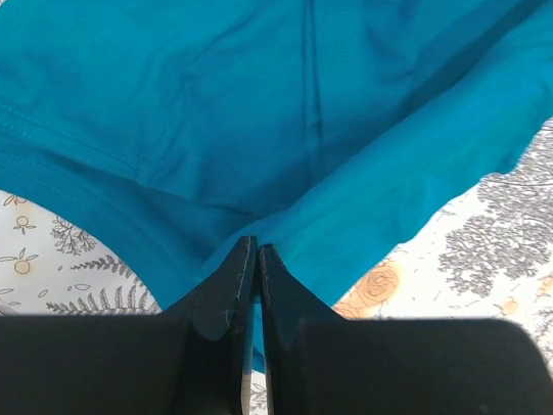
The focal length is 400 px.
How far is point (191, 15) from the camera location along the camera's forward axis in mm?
182

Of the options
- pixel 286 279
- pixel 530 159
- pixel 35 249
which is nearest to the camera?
pixel 286 279

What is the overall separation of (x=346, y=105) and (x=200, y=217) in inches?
3.73

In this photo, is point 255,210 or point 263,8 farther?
point 255,210

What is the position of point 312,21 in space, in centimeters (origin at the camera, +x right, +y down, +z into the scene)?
(1.7, -8.9, 19.0)

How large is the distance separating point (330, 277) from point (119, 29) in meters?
0.168

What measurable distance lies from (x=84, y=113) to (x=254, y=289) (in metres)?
0.141

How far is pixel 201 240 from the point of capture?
21.5 cm

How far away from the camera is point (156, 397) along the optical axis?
30mm

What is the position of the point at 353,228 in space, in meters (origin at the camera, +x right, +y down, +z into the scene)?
(0.041, 0.011, 0.215)

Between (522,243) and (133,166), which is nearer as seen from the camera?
(133,166)

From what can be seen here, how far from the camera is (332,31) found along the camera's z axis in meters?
0.191

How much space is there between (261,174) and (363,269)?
8.3 cm

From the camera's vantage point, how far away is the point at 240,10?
18.5 centimetres

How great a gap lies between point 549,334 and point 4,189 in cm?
35.8

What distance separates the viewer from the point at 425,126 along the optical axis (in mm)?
191

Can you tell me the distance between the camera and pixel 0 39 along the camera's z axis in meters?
0.170

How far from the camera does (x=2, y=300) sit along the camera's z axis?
21.8cm

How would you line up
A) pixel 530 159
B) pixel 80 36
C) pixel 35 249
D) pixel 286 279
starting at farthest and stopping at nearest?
pixel 530 159, pixel 35 249, pixel 80 36, pixel 286 279

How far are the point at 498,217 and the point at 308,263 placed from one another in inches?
4.93

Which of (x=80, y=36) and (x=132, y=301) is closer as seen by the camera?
(x=80, y=36)

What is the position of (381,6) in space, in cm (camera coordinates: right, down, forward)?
(5.0, -9.6, 19.0)

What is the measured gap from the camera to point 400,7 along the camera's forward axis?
0.625ft
